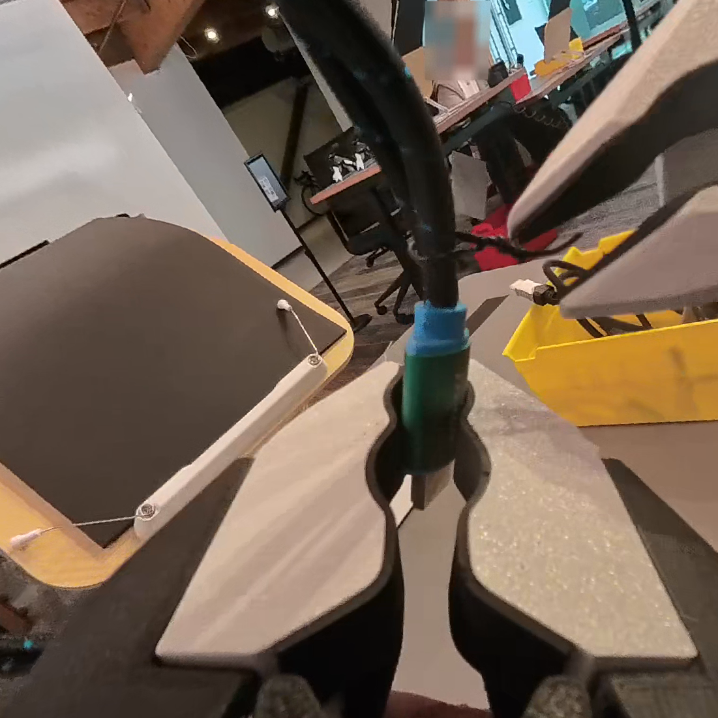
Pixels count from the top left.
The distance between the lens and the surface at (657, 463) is 39 centimetres.
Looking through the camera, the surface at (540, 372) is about 45 centimetres away.
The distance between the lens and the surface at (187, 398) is 49 centimetres.
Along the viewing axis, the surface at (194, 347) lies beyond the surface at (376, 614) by 46 centimetres.
